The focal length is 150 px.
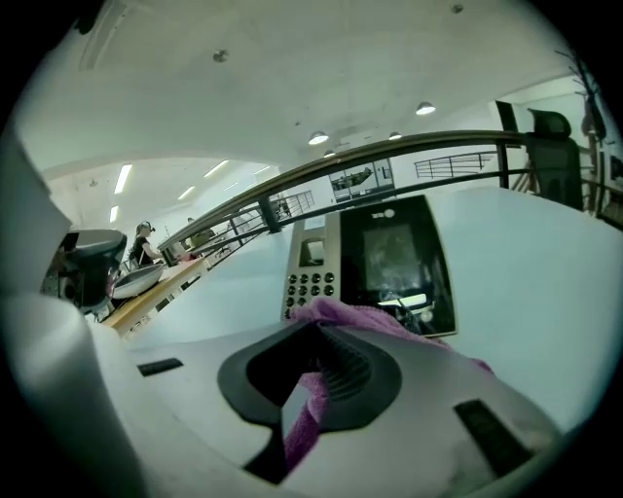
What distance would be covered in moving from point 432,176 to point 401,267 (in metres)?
6.974

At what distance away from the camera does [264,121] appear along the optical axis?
283.7 centimetres

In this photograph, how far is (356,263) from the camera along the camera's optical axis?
129mm

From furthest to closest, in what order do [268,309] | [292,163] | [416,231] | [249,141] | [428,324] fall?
[292,163] → [249,141] → [268,309] → [416,231] → [428,324]

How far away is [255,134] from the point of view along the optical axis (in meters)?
2.846

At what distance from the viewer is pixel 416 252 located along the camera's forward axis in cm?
10.8

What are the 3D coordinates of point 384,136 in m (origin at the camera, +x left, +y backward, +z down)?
(-2.648, -4.434, -4.099)

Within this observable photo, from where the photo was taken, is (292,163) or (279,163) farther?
(292,163)

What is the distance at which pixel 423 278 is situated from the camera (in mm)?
98

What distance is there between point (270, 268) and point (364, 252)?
26.8cm

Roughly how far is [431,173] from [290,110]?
5516mm

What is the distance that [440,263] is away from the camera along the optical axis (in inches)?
3.75

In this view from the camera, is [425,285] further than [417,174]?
No

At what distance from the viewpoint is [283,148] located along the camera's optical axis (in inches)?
164.27

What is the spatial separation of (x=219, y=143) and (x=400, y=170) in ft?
21.899

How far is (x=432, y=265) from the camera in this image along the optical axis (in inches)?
3.85

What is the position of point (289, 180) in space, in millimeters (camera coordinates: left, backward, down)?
(114, -680, -322)
